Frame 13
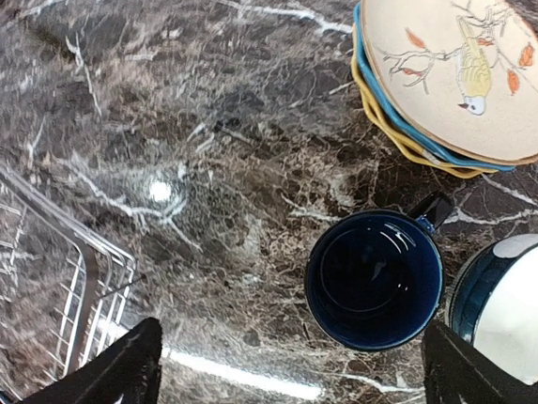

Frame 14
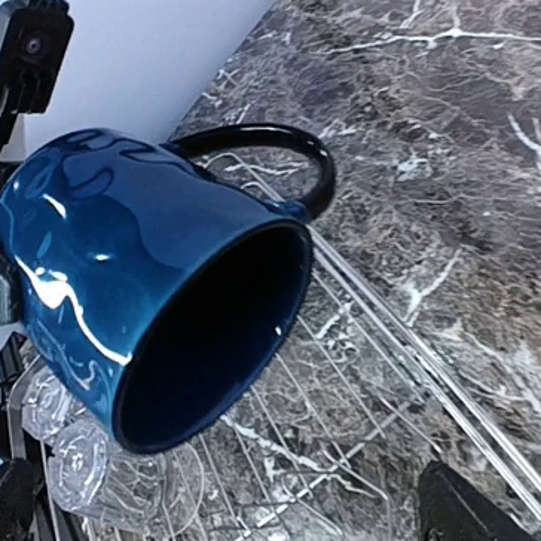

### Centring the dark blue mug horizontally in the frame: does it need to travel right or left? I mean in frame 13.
left

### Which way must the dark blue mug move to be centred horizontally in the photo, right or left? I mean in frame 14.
right

